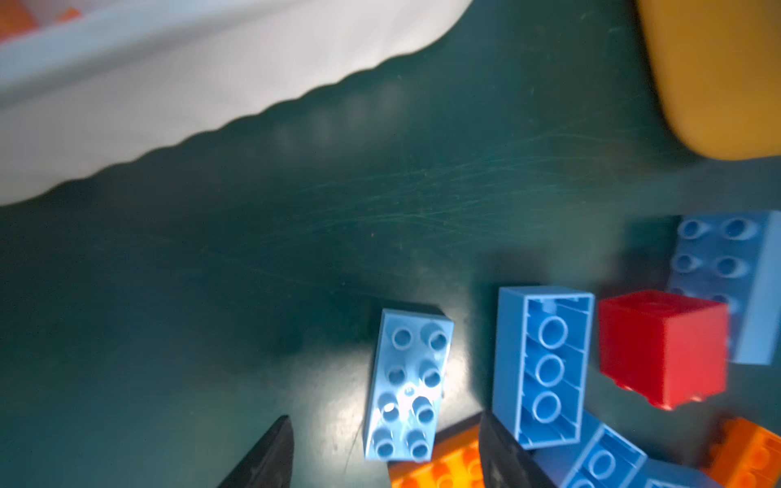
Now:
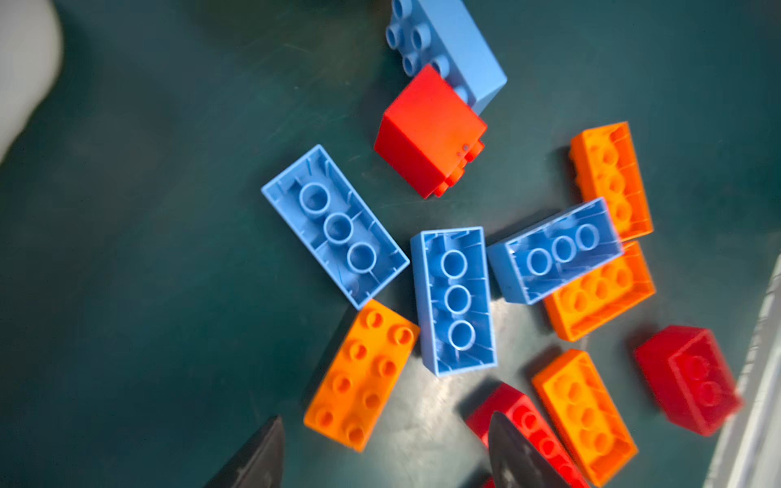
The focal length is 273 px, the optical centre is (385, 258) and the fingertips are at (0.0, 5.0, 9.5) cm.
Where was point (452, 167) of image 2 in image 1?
[675, 402]
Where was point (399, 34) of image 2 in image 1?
[703, 233]
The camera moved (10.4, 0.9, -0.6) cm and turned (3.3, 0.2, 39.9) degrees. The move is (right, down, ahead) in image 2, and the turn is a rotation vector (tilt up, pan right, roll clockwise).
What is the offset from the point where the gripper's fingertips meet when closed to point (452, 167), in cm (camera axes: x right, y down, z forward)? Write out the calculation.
Same point in image 1: (675, 402)
Lens distortion: small
Corrected for the turn = (675, 402) rotated by (-3.3, -0.2, -39.9) degrees = (706, 197)
Parallax in x = 706 - 452 = 254 px
Pixels from centre = 706 - 385 = 321 px
Depth = (focal length * move right - pixels from centre * move ahead) / parallax = (273 * 10.4 - 321 * (-0.6)) / 254 = (2839.2 - (-192.6)) / 254 = 3031.8 / 254 = 11.9 cm
Right of the camera ~ 2.9 cm
Down from the camera ~ -3.7 cm
From the fingertips = (right, down, depth) - fingertips = (2.9, -3.7, 11.9) - (0.0, 5.0, 9.5) = (2.9, -8.7, 2.4) cm
If I closed now, would that point be between the fingertips? no
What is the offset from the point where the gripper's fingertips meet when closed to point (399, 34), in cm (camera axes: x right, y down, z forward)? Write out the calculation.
Same point in image 1: (703, 233)
Lens distortion: small
Corrected for the turn = (703, 233) rotated by (-3.3, -0.2, -39.9) degrees = (611, 56)
Parallax in x = 611 - 399 = 212 px
Pixels from centre = 611 - 385 = 226 px
Depth = (focal length * move right - pixels from centre * move ahead) / parallax = (273 * 10.4 - 226 * (-0.6)) / 212 = (2839.2 - (-135.6)) / 212 = 2974.8 / 212 = 14.0 cm
Right of the camera ~ 0.7 cm
Down from the camera ~ -10.8 cm
From the fingertips = (right, down, depth) - fingertips = (0.7, -10.8, 14.0) - (0.0, 5.0, 9.5) = (0.7, -15.8, 4.5) cm
If I closed now, would that point be between the fingertips? no
